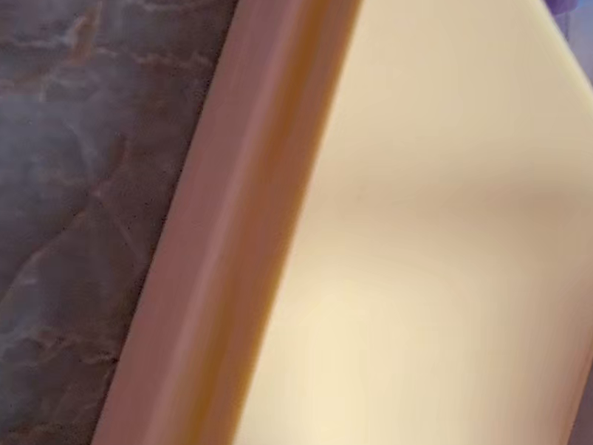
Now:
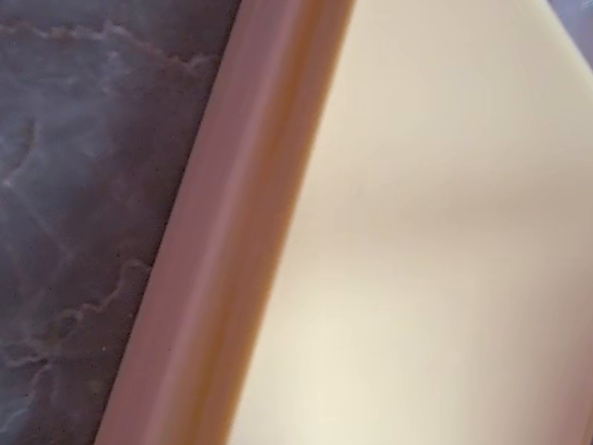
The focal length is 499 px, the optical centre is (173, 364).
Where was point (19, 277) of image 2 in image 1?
[101, 281]
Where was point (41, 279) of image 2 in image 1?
[119, 284]
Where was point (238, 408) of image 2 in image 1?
moved
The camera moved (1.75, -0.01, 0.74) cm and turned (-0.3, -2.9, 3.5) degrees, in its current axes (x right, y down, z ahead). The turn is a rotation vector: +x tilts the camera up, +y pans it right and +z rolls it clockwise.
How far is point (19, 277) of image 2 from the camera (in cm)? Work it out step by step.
Same point in image 1: (101, 281)
Lens distortion: small, but non-square pixels can throw off triangulation
Depth by eye ≈ 8.9 cm
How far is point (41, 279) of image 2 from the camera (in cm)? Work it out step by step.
Same point in image 1: (119, 284)
Lens distortion: small, but non-square pixels can throw off triangulation
Depth by eye ≈ 9.1 cm
